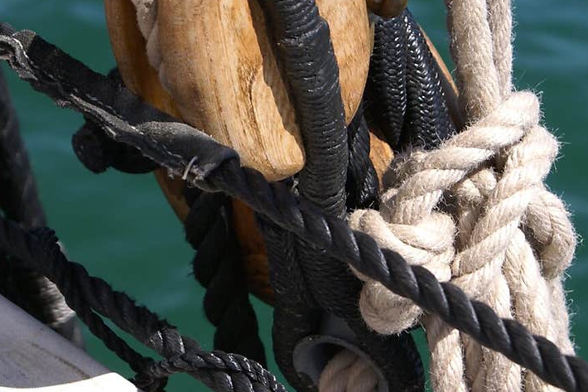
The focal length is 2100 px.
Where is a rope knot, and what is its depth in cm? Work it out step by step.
Location: (470, 209)
Endpoints: (360, 302), (553, 137)
Apparent span = √((553 - 360)² + (302 - 137)²) = 254 px
Real span ≈ 11.9 cm
Distance = focal length · real span / apparent span = 2100 · 11.9 / 254 = 98.4 cm
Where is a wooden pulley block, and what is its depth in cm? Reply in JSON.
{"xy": [235, 25], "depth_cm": 91.2}
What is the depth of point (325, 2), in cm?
94.5
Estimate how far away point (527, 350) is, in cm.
87.2
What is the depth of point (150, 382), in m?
1.035
